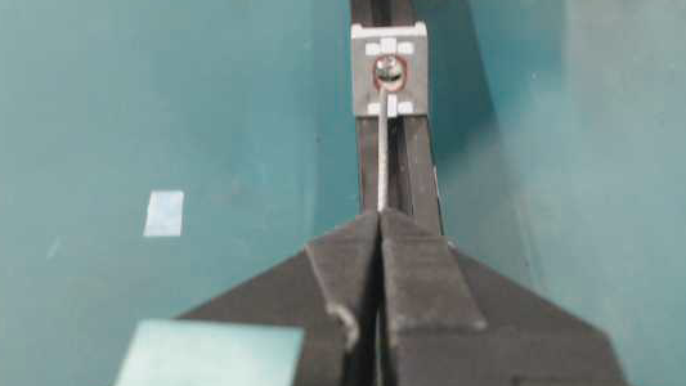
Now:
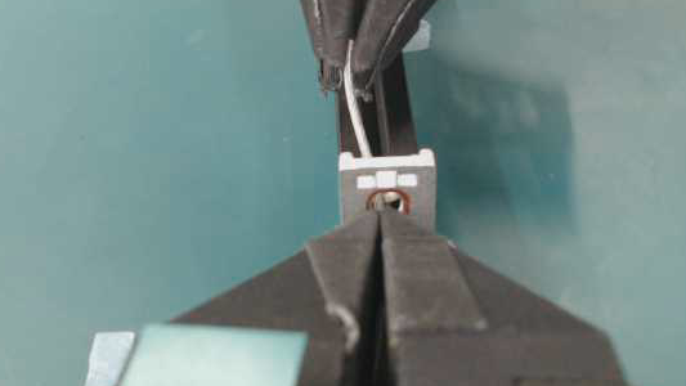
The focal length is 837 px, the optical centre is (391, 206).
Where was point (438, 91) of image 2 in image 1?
[437, 13]
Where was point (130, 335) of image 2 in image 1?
[180, 194]
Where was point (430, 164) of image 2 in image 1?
[423, 34]
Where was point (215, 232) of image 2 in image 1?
[248, 119]
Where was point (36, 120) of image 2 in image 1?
[95, 31]
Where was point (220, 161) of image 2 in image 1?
[251, 65]
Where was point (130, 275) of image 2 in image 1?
[178, 151]
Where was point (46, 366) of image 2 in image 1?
[113, 215]
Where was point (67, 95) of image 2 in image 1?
[120, 13]
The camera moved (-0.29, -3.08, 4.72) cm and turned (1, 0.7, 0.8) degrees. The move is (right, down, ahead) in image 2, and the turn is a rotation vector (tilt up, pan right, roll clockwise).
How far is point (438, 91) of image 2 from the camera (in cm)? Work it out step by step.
In image 1: (437, 13)
Lens distortion: small
Corrected for the turn = (437, 13) rotated by (-1, -0.7, -0.8) degrees = (424, 28)
Parallax in y = 28 − 91 = -63 px
Pixels from centre = 28 − 206 = -178 px
Depth = (focal length × move down − pixels from centre × move ahead) / parallax = (837 × (-3.08) − (-178) × 4.72) / (-63) = (-2577.96 − (-840.16)) / (-63) = -1737.8 / (-63) = 27.6 cm
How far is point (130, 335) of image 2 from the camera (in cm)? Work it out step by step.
In image 1: (180, 194)
Lens distortion: small
Corrected for the turn = (180, 194) rotated by (-1, -0.7, -0.8) degrees = (169, 212)
Parallax in y = 212 − 335 = -123 px
Pixels from centre = 212 − 206 = 6 px
Depth = (focal length × move down − pixels from centre × move ahead) / parallax = (837 × (-3.08) − 6 × 4.72) / (-123) = (-2577.96 − 28.32) / (-123) = -2606.28 / (-123) = 21.2 cm
